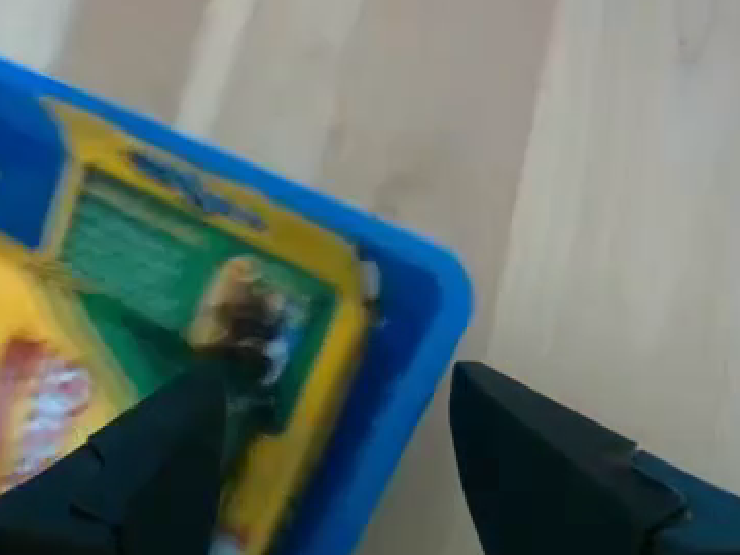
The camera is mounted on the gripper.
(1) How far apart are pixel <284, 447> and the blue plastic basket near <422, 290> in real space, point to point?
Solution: That's roughly 4.1 centimetres.
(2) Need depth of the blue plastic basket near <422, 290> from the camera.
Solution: It's roughly 10.5 centimetres from the lens.
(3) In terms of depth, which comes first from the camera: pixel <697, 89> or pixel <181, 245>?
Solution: The nearer one is pixel <181, 245>.
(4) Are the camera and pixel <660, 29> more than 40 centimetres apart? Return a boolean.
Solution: False
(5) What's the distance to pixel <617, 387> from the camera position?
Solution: Depth: 15.0 centimetres.
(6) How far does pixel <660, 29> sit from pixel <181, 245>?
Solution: Roughly 12.3 centimetres in a straight line.
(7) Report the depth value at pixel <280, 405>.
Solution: The camera is 12.1 centimetres from pixel <280, 405>.
